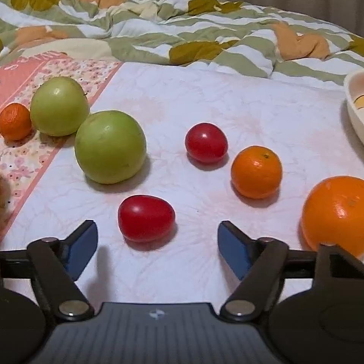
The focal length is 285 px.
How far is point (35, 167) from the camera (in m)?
0.226
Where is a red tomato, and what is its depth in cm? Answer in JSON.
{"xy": [146, 218], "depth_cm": 16.3}
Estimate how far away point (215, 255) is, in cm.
16.6
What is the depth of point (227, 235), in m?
0.121
